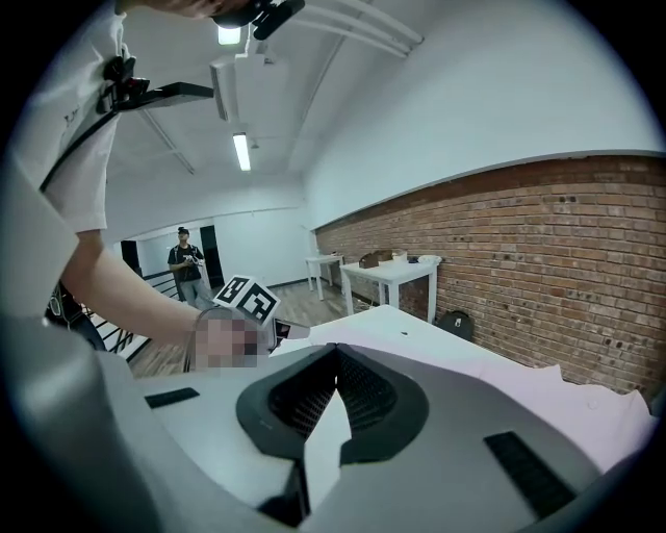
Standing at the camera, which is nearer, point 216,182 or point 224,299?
point 224,299

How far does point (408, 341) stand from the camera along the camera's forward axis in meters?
0.365

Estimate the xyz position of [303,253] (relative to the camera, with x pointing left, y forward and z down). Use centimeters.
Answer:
(92.3, 426.3, -43.9)

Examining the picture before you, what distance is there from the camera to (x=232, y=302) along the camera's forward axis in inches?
7.99

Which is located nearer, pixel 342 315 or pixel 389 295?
pixel 389 295

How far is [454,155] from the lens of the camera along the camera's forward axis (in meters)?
0.788

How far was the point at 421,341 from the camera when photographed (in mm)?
354

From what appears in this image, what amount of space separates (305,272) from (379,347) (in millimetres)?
4103

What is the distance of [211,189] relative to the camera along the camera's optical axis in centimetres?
307.5

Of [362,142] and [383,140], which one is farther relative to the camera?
[362,142]

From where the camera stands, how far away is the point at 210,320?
0.618 feet

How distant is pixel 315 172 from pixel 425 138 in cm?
257.3

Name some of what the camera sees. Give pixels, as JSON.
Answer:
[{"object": "person", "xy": [187, 260]}]

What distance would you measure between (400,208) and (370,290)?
1211 mm

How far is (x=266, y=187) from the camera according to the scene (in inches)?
143.07

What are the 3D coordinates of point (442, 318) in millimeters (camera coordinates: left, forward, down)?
(-912, 1170, 418)

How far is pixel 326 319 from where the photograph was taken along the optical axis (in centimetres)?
212.0

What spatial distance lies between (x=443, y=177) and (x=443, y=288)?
35.93 inches
